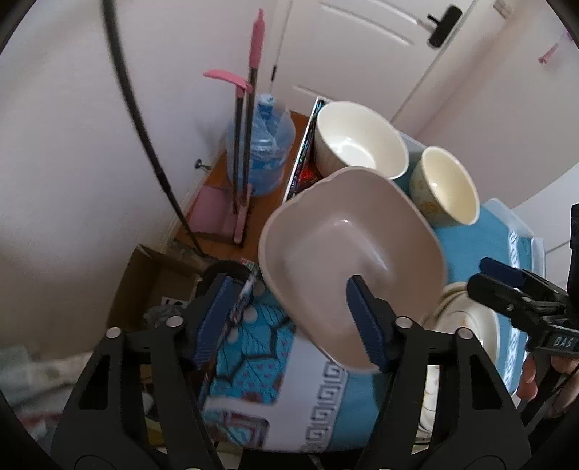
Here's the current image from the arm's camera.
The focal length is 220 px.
Is the pinkish-beige squarish bowl at (x=348, y=250) farther from the camera than point (x=472, y=233)? Yes or no?
No

Determine whether point (x=365, y=59) or point (x=361, y=304) is closer to the camera. Tell me briefly.
Point (x=361, y=304).

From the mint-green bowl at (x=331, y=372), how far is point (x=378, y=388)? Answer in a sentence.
I can't answer that: there isn't a mint-green bowl in the photo.

